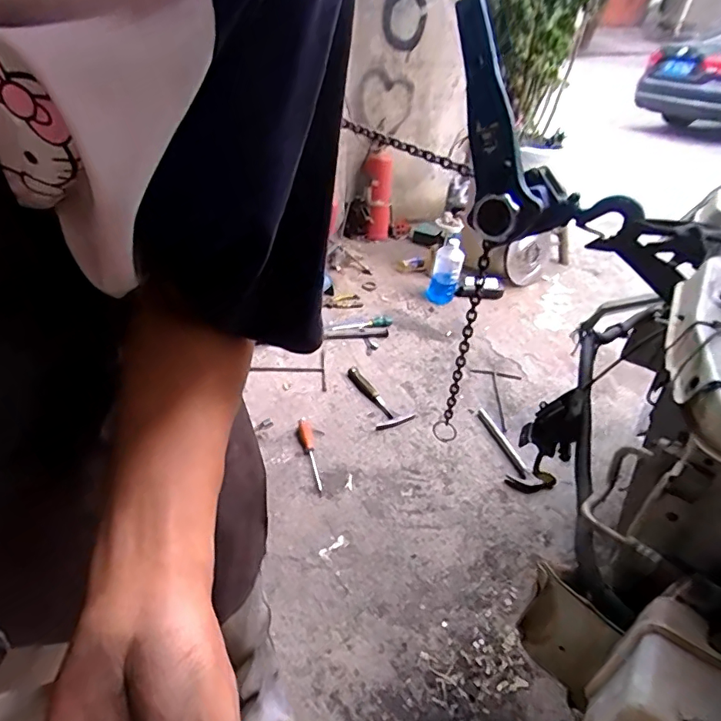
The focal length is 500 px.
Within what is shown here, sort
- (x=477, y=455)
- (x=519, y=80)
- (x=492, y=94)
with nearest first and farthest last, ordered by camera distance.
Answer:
(x=492, y=94) → (x=477, y=455) → (x=519, y=80)

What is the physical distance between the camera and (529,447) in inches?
63.24

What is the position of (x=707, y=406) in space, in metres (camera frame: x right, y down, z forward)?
(0.293, 0.040, 0.429)

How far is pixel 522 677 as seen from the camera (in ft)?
3.287

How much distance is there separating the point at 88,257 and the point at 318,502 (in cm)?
118.7

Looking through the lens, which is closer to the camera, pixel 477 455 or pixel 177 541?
pixel 177 541

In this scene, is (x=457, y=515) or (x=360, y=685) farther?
(x=457, y=515)

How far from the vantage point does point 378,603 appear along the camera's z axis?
1.115 metres

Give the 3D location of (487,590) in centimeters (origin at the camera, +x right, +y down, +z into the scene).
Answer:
(29.6, 53.9, 116.7)

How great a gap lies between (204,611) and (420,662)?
3.103 feet

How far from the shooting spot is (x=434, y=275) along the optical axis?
8.162 feet

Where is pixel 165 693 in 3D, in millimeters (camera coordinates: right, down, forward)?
(-79, 136, 200)

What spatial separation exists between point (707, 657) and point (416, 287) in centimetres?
228.4

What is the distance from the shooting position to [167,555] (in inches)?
9.30

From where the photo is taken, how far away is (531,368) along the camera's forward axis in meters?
2.039

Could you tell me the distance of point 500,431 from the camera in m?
1.638

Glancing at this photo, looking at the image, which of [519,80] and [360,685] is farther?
[519,80]

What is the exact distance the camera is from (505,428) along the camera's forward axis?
165.5 centimetres

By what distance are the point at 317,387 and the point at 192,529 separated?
1.483 m

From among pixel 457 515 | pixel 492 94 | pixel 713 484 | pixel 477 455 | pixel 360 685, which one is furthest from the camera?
pixel 477 455

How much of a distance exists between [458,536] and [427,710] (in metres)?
0.425

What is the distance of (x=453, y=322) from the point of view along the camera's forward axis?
2.213 m

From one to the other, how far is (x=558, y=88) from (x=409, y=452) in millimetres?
1528
